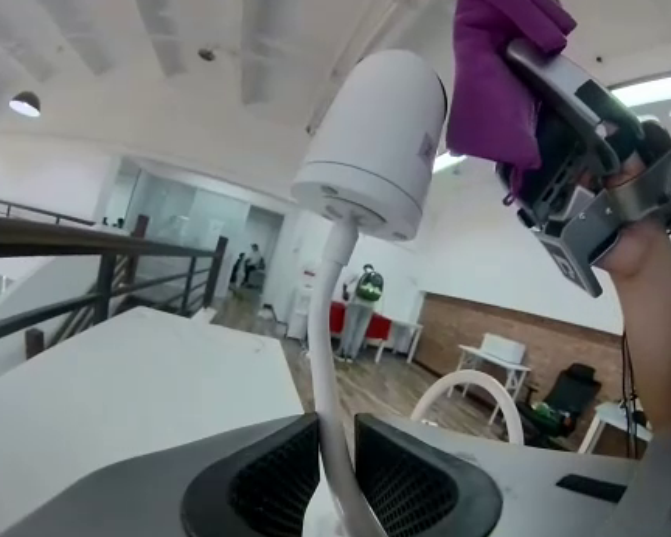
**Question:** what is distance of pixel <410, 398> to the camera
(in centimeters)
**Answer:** Looks like 268.0 cm.

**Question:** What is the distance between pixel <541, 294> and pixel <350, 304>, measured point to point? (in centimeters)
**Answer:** Best guess: 287.4 cm.

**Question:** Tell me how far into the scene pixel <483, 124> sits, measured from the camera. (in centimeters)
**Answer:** About 13.7 cm.

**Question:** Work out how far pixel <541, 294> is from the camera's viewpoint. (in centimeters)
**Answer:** 261.9 cm.

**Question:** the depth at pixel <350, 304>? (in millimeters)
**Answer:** Approximately 3801 mm.

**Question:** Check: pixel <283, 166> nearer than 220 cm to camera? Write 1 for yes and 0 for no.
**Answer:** 0

